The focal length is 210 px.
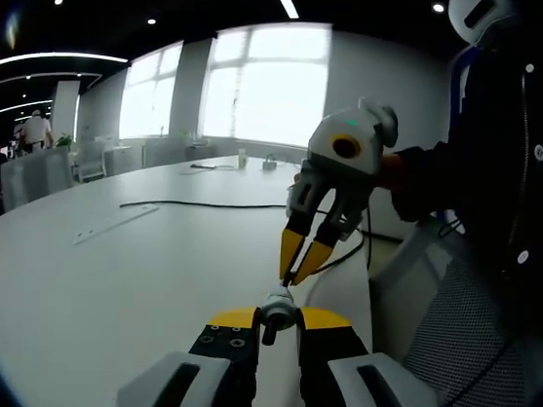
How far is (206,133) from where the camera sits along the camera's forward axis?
9.341 ft

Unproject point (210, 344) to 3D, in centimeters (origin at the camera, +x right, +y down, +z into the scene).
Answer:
(-2.5, 5.5, 6.5)

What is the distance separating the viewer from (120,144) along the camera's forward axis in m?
3.411

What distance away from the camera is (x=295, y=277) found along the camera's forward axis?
7.02 inches

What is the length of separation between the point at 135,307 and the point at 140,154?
381.5 cm

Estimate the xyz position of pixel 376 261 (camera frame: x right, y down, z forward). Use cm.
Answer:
(101.5, 55.0, 174.6)

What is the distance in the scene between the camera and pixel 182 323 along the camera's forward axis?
0.209m

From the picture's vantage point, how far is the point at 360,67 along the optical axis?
1.847m

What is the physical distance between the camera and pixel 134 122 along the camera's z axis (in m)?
3.332

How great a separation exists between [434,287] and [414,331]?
66 mm

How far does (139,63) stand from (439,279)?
5.260 metres

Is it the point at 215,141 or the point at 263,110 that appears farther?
the point at 215,141

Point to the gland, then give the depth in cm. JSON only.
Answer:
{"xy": [279, 312], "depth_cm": 10.6}

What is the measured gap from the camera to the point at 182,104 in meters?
2.825

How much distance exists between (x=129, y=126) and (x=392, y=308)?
15.978ft

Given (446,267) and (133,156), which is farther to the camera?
(133,156)

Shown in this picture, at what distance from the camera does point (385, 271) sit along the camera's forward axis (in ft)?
1.042

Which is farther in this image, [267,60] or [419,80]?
[267,60]
